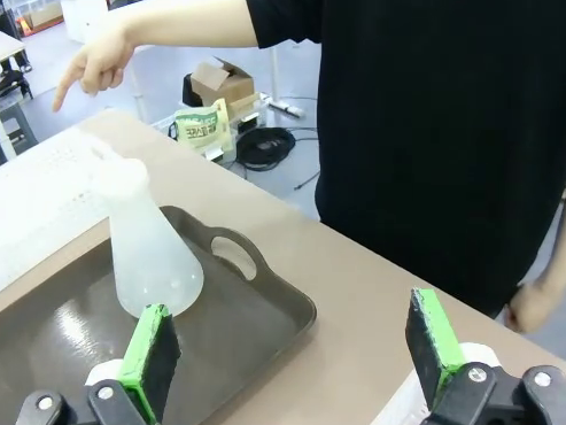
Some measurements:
need distance the surface at (188, 128) to the surface at (47, 56)
A. 6151 mm
B. 3802 mm
Answer: B.
How far does the surface at (396, 174) lie from the point of view of this shot?
A. 201 mm
B. 306 mm
C. 467 mm
D. 711 mm
Answer: C.
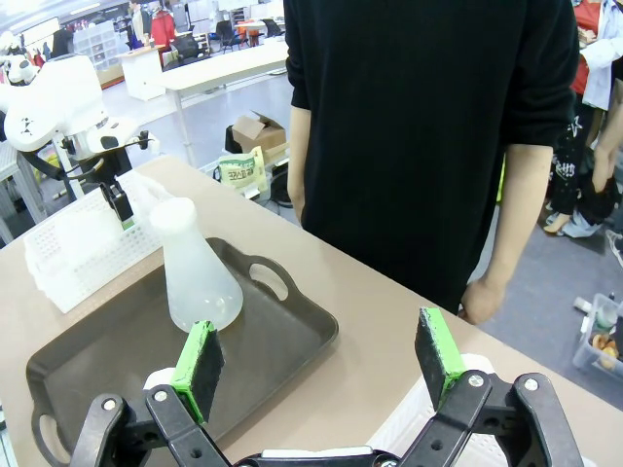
need distance the surface at (69, 261) to the surface at (465, 400)
A. 339 mm
B. 159 mm
C. 725 mm
D. 1551 mm
Answer: C.
How far does the surface at (216, 214) lie from the point of view of this shot?
A. 6905 mm
B. 1444 mm
C. 3158 mm
D. 660 mm
Answer: D.
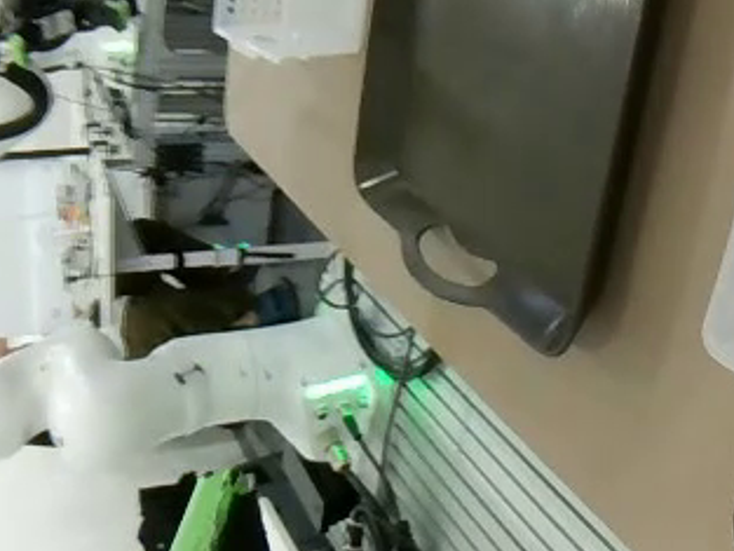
need distance the surface at (352, 230) to the surface at (315, 284)
A. 2435 mm
B. 3989 mm
Answer: A.
How far does the surface at (352, 230) lie from the point of view of this shot?
A. 439 mm
B. 733 mm
C. 263 mm
D. 158 mm
Answer: B.
